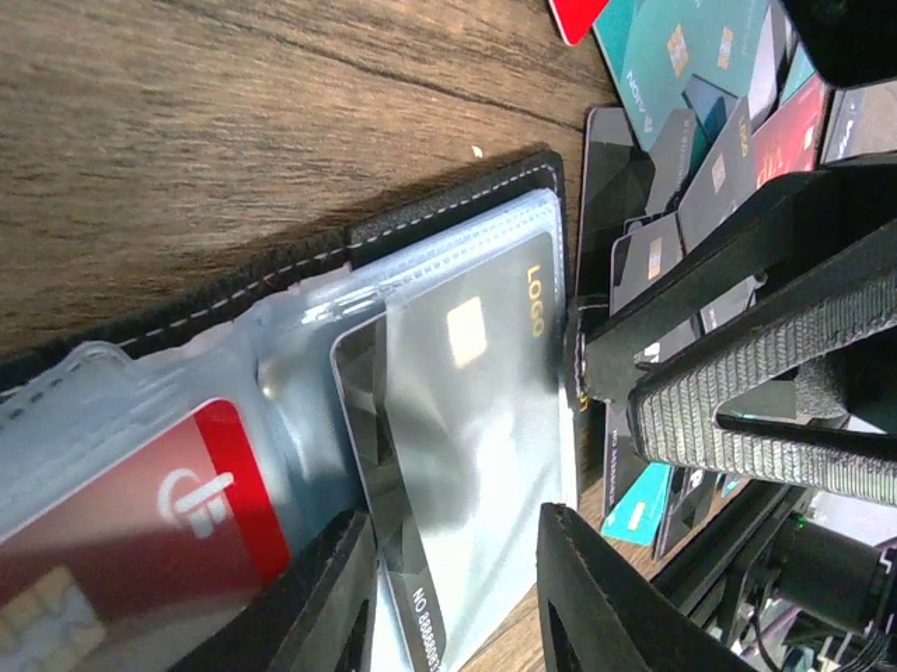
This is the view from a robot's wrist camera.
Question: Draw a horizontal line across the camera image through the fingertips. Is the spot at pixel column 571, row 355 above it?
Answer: Yes

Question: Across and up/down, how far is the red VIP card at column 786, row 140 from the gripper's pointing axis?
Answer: Right: 138 mm, then up: 52 mm

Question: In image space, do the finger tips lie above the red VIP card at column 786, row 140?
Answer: No

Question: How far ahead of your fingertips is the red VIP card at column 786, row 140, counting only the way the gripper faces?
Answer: 168 mm

